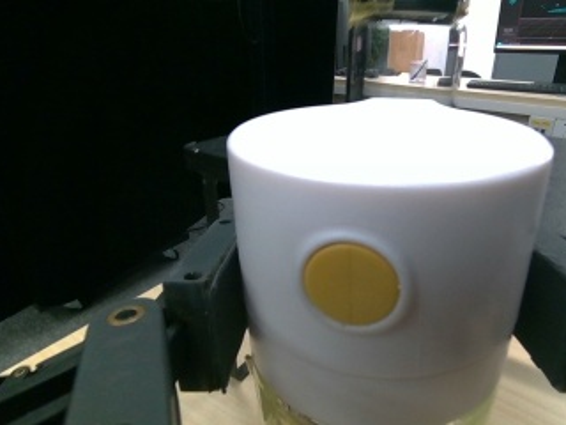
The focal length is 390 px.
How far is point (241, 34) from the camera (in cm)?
146.2
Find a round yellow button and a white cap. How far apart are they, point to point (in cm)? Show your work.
Round yellow button: pixel (351, 284), depth ≈ 4.8 cm
White cap: pixel (390, 204), depth ≈ 4.4 cm
Difference in the image plane ≈ 1.1 cm
Depth difference = 4.8 - 4.4 = 0.4 cm
Straight-line distance = √(difference in the image plane² + depth difference²) = √(1.1² + 0.4²) = 1.2 cm
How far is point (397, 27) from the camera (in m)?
0.169
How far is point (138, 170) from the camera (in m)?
1.266
